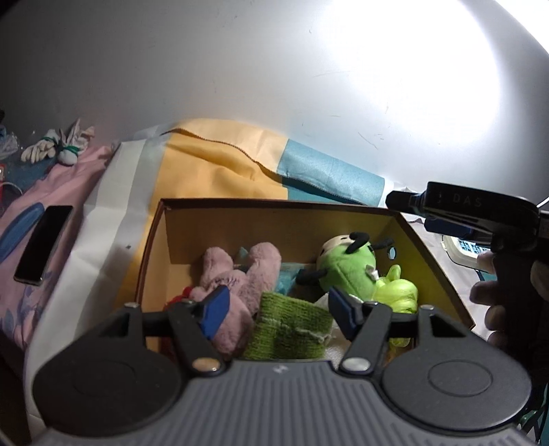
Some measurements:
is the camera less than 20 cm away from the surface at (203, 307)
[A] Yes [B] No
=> A
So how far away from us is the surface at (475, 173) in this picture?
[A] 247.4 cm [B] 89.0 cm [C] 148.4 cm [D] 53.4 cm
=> D
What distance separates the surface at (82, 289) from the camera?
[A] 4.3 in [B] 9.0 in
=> B
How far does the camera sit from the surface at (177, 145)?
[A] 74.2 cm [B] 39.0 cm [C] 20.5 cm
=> B
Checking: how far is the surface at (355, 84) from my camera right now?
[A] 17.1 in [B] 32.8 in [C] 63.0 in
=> A
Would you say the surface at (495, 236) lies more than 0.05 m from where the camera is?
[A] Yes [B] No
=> A
